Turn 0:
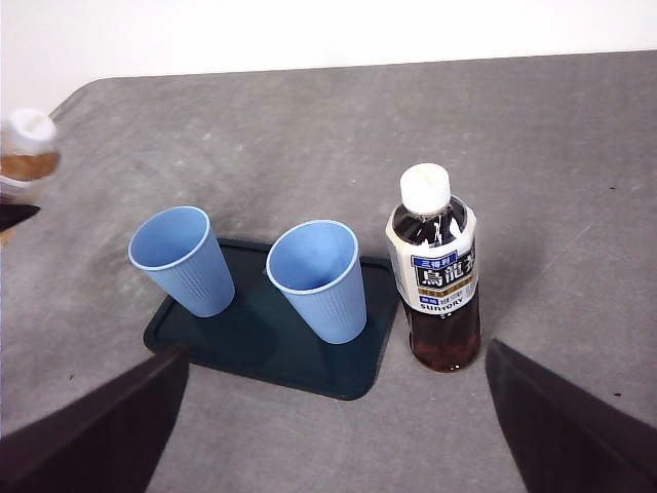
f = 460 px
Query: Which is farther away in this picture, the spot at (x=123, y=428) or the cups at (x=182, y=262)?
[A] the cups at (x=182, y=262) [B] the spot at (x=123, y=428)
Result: A
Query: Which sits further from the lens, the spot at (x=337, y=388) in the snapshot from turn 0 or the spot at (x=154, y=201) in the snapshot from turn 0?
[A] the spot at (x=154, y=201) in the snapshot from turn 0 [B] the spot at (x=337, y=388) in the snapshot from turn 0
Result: A
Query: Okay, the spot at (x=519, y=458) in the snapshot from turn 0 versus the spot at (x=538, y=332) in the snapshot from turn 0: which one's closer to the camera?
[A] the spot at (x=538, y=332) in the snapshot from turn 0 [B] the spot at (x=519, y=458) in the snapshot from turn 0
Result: B
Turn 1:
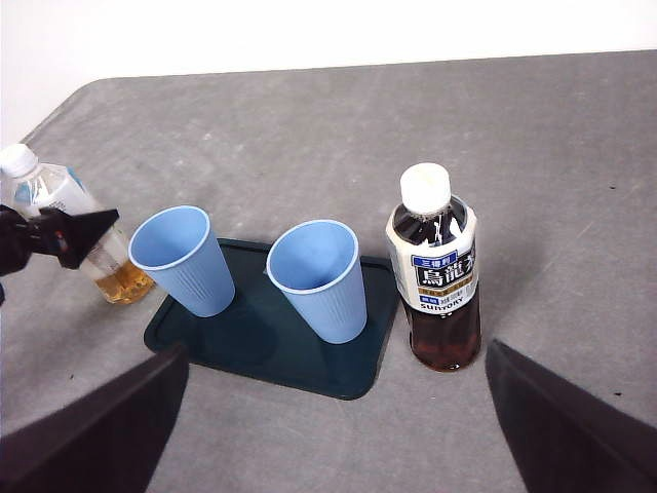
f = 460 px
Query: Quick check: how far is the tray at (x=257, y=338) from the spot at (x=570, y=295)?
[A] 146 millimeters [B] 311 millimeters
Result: B
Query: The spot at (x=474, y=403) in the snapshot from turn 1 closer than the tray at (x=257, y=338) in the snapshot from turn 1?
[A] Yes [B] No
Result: A
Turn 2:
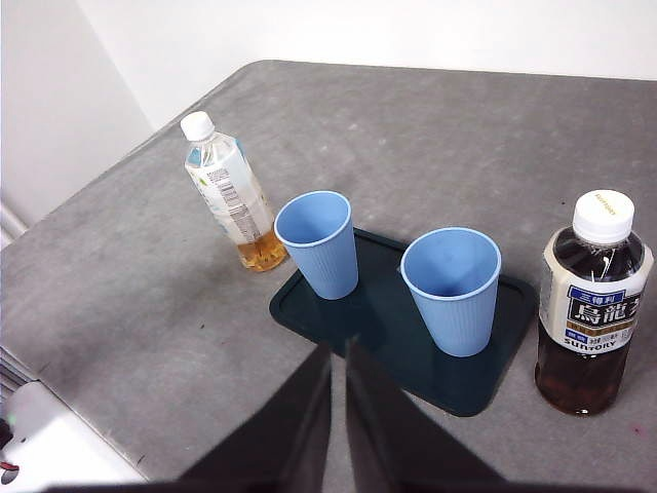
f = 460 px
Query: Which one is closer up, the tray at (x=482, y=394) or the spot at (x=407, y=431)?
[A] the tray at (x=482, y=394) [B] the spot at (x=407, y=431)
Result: B
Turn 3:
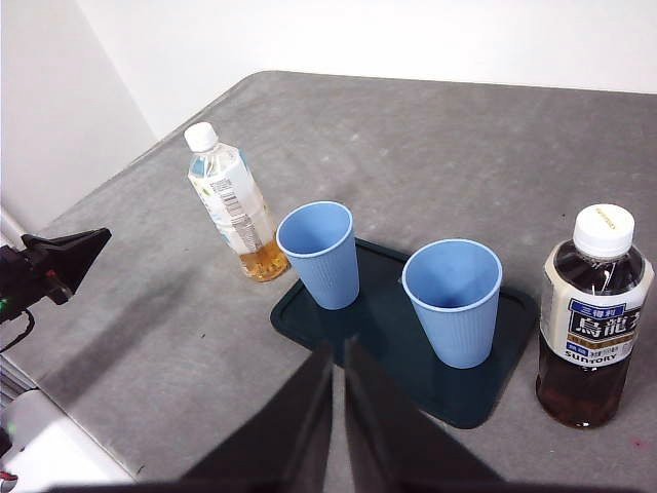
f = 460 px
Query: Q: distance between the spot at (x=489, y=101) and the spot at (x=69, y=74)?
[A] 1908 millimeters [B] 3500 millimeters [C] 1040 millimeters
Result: C
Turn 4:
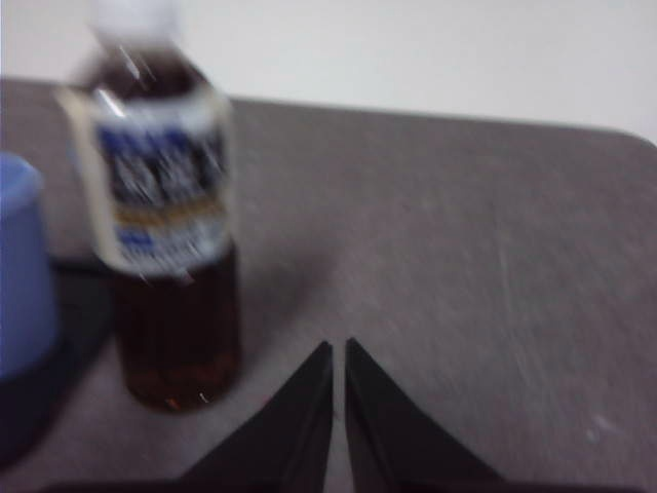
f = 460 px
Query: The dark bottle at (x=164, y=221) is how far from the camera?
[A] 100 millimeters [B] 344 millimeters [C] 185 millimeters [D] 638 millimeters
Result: C
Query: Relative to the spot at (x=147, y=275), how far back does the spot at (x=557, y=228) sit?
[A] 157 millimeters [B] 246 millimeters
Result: B
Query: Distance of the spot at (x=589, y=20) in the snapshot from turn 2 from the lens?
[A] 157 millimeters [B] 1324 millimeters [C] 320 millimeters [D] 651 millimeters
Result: D
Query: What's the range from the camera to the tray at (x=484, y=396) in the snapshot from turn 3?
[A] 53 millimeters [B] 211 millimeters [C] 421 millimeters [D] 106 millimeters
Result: C
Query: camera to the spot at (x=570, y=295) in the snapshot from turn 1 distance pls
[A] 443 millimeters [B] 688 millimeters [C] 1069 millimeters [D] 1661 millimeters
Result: A
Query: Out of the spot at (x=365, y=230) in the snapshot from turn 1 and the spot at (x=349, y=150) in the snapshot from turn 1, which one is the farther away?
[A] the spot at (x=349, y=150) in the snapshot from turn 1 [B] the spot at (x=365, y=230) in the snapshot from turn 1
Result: A
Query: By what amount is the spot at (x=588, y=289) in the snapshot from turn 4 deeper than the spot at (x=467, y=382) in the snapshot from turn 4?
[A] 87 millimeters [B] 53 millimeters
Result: A
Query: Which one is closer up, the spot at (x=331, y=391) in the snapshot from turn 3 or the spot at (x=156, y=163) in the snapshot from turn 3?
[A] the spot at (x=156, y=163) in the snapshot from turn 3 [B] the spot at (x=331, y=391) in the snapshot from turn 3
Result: B
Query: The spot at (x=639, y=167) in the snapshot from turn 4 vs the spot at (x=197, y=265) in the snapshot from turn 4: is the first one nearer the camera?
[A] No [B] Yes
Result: A
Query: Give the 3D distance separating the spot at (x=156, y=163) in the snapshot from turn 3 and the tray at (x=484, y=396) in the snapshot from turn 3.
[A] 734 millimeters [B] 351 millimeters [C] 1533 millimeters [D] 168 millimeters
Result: A
